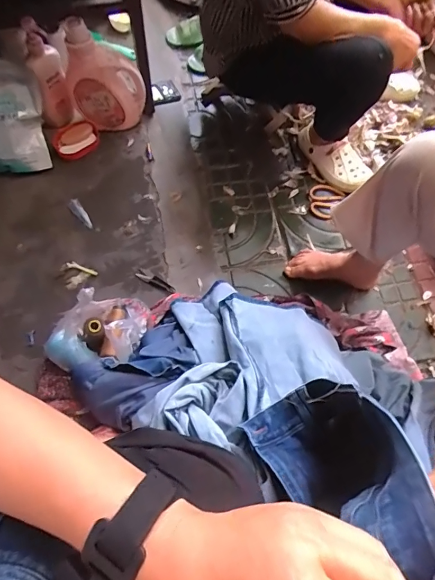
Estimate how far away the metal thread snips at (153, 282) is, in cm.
92.3
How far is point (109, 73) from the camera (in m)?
0.899
